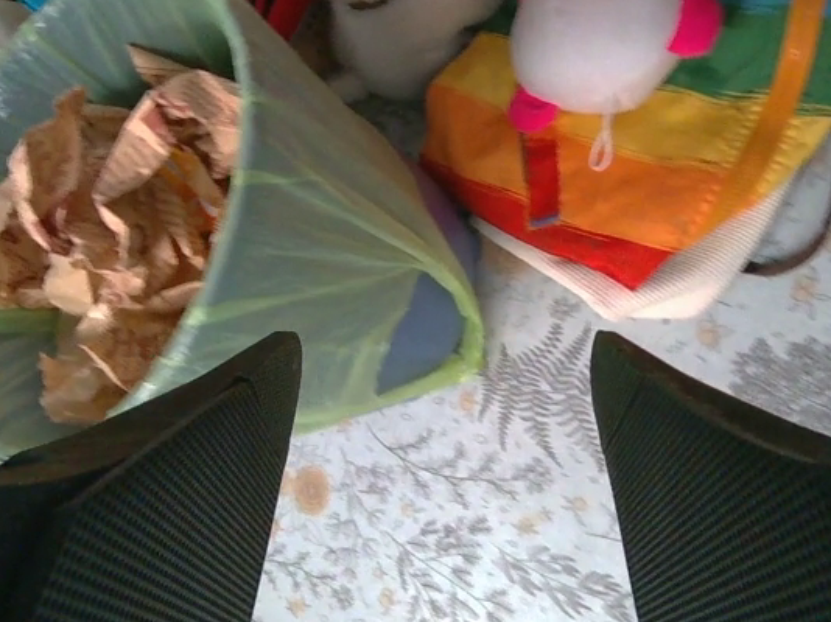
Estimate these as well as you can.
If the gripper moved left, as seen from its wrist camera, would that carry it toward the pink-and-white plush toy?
No.
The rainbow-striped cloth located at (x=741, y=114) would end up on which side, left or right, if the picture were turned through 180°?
Left.
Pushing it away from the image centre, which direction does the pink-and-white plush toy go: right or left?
Right.
